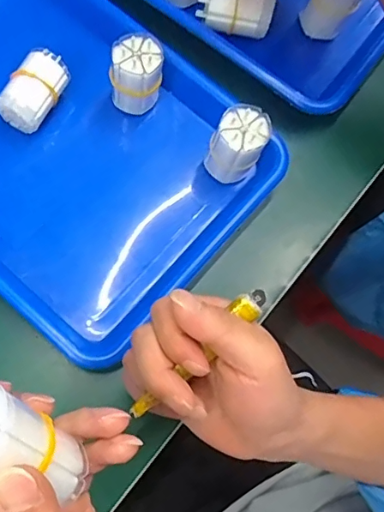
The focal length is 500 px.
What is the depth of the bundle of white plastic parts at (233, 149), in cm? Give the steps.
Edge pixels: (257, 107), (218, 182)
Physical size ≈ 6.7 cm
Size in the image = √((257 - 218)² + (182 - 107)²) = 85 px
Distance from the camera = focal length · physical size / size in the image = 500 · 6.7 / 85 = 39.4 cm
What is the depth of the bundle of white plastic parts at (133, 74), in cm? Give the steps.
Edge pixels: (139, 33), (132, 116)
Physical size ≈ 6.9 cm
Size in the image = √((139 - 132)² + (116 - 33)²) = 83 px
Distance from the camera = focal length · physical size / size in the image = 500 · 6.9 / 83 = 41.6 cm
